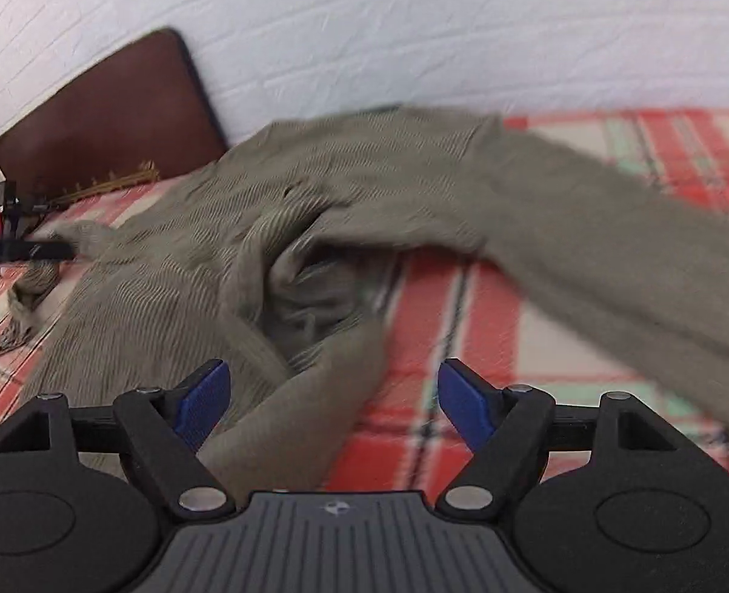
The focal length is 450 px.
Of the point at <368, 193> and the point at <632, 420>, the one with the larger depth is the point at <368, 193>.
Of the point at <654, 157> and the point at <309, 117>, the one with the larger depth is the point at <309, 117>.
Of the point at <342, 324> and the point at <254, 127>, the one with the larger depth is the point at <254, 127>.
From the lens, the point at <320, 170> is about 458 mm away.
